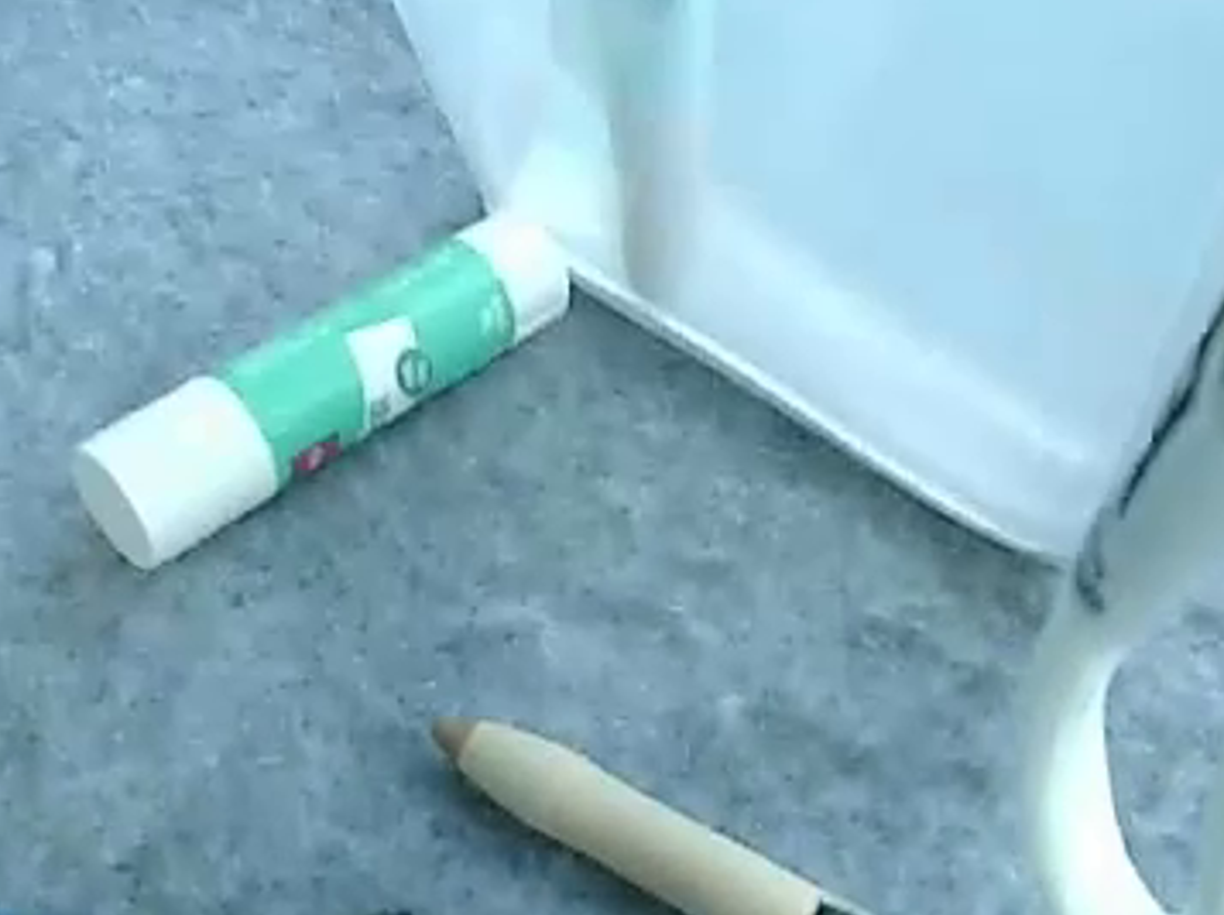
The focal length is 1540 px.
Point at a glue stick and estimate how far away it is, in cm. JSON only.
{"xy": [207, 454], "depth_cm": 21.5}
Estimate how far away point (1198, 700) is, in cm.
21.9
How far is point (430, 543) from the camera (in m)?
0.228
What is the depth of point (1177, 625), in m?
0.228
